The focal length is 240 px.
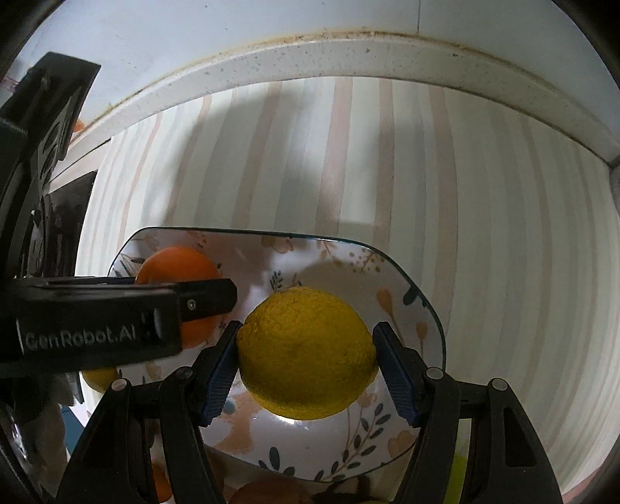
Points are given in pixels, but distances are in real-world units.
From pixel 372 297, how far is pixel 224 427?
0.469ft

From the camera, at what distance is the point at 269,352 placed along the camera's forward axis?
8.5 centimetres

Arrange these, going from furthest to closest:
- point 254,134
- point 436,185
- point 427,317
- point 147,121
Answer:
point 147,121, point 254,134, point 436,185, point 427,317

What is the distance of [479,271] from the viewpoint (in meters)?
0.128

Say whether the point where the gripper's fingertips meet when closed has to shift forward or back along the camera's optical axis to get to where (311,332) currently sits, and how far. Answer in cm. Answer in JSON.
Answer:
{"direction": "back", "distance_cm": 4.4}

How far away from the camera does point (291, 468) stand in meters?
0.115

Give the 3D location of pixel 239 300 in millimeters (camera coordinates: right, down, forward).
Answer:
(-46, 25, 155)

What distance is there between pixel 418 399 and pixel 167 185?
245 mm

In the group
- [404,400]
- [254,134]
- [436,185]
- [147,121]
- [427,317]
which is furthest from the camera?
[147,121]

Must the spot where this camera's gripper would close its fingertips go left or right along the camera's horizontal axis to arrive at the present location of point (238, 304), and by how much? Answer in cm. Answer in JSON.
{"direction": "left", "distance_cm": 4.8}

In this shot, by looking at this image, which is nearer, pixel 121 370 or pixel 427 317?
pixel 427 317

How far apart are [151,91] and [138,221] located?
15.7 cm

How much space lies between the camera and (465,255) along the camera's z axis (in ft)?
0.430

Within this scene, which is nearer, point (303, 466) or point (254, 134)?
point (303, 466)

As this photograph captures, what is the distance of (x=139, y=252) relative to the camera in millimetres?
169

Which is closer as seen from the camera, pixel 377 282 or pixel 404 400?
pixel 404 400

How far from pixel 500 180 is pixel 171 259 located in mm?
228

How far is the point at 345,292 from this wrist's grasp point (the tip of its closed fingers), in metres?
0.028

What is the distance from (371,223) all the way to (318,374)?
101 mm

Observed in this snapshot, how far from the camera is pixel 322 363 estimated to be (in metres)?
0.082

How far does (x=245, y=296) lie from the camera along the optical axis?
15.4 cm

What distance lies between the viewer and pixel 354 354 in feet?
0.284

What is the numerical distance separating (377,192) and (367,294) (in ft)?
0.224

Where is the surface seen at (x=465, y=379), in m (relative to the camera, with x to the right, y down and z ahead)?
(0.106, 0.079, 0.121)

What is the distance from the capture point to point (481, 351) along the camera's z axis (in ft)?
0.397

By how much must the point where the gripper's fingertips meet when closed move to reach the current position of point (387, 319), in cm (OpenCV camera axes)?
(4.3, -0.5, -0.4)

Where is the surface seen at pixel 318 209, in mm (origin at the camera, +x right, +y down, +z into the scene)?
(7, -35, 157)
